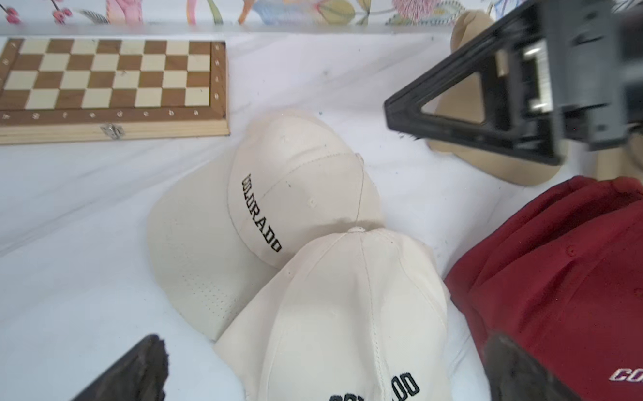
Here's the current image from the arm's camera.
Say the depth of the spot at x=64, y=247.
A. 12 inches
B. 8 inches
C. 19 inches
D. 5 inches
A
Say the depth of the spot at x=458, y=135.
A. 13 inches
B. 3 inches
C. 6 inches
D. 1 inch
C
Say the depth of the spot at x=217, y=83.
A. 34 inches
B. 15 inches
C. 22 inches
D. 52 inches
B
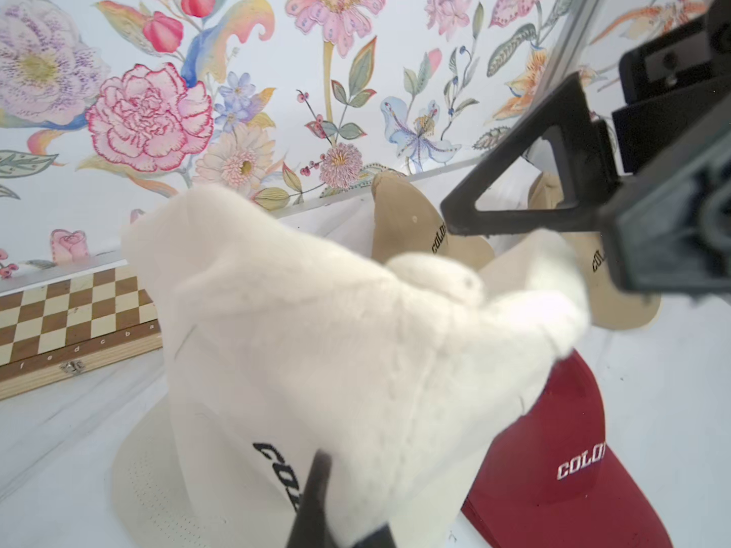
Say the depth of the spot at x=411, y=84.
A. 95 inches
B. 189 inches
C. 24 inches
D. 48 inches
C
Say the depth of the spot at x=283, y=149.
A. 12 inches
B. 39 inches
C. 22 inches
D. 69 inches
C
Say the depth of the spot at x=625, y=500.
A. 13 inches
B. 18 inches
A
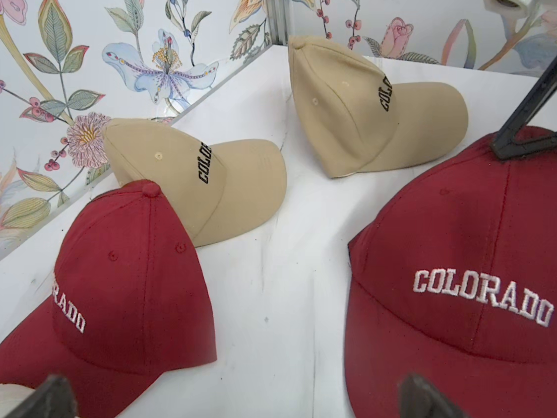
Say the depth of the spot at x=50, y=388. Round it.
3 inches
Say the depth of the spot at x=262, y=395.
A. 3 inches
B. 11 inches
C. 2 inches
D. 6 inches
B
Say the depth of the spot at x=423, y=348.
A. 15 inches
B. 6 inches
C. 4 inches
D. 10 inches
D
